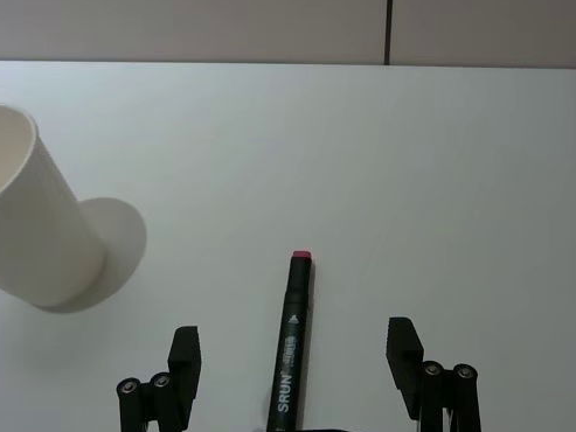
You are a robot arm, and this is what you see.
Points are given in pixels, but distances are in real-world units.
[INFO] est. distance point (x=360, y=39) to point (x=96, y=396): 322 millimetres.
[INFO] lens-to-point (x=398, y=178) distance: 327 millimetres.
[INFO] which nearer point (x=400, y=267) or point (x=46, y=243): Point (x=46, y=243).
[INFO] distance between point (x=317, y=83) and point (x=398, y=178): 121 millimetres.
